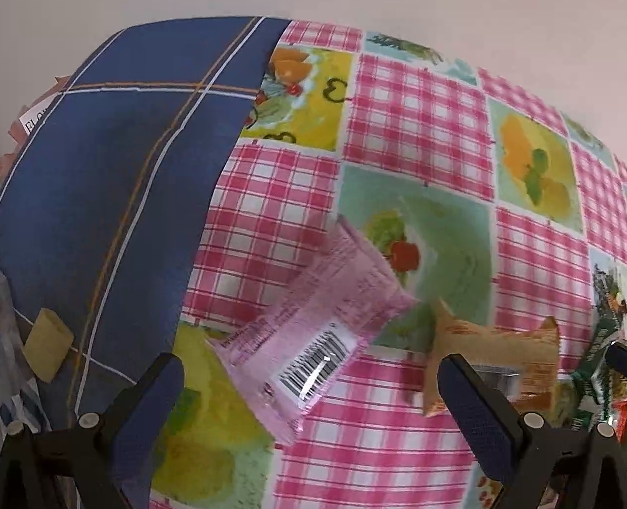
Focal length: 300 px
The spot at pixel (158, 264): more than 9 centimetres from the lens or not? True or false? True
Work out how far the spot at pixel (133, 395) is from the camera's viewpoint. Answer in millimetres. Roughly 71 millimetres.
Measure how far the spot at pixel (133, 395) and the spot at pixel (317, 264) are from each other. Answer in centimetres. Close to 10.4 centimetres.
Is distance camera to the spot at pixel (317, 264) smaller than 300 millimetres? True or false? True
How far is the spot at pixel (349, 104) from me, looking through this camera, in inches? Looks like 8.6 inches.
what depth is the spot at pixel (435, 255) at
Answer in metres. Estimated at 0.187 metres.
